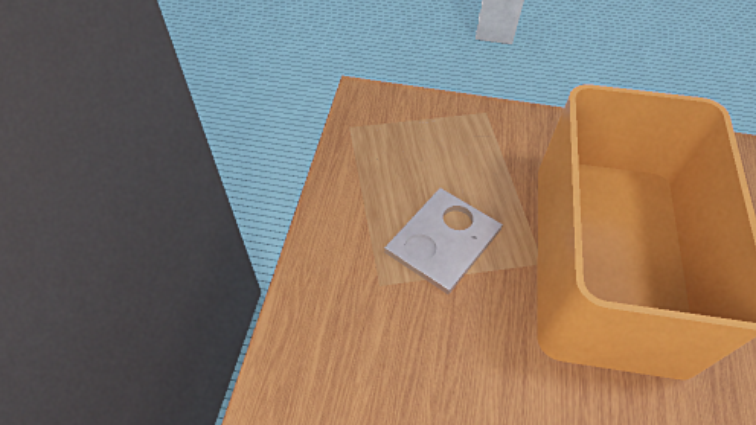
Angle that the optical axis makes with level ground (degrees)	53
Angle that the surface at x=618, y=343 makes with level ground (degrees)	90
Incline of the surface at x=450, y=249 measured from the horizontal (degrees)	0
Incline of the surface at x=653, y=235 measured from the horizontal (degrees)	0
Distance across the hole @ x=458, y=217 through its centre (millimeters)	42
